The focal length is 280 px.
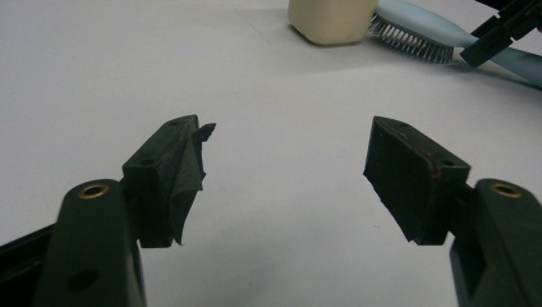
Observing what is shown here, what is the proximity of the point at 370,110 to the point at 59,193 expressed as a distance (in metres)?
0.227

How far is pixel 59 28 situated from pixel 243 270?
11.94 inches

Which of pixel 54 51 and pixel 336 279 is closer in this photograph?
pixel 336 279

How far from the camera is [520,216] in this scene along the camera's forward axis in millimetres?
62

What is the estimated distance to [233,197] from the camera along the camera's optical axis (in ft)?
0.521

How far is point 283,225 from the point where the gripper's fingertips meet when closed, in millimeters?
61

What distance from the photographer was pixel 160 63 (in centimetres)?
25.2

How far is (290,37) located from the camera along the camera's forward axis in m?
0.330

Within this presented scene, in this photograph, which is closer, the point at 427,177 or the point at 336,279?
the point at 427,177

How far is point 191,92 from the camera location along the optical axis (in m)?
0.225

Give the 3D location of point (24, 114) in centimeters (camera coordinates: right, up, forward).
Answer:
(-16.5, 2.6, 18.4)

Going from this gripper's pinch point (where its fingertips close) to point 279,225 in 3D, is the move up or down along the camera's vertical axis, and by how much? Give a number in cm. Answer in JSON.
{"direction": "down", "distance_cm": 4.3}

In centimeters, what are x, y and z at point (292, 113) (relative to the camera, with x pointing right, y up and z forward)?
(1.7, 3.3, 22.3)

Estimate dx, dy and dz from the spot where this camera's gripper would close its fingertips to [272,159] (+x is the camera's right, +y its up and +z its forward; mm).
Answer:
(-4, -8, 76)

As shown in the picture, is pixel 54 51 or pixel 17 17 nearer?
pixel 54 51

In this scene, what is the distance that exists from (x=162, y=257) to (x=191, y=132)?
0.218 ft

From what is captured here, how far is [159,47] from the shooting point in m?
0.272

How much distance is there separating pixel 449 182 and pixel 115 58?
0.899ft

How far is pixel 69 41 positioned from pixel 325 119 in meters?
0.249

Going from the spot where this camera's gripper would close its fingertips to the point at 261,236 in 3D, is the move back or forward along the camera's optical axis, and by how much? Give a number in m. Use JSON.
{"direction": "forward", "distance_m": 0.036}

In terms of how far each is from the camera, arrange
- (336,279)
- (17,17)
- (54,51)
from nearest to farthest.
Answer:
(336,279)
(54,51)
(17,17)

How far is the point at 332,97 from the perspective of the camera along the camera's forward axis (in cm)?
24.7

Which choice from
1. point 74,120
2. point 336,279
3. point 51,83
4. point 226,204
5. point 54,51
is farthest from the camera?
point 54,51

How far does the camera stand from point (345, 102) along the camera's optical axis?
0.244 meters

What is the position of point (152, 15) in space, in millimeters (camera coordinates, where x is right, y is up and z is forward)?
(-140, 163, 326)

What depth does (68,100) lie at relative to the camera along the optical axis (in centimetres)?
20.0

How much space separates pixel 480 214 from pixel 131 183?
0.089 metres
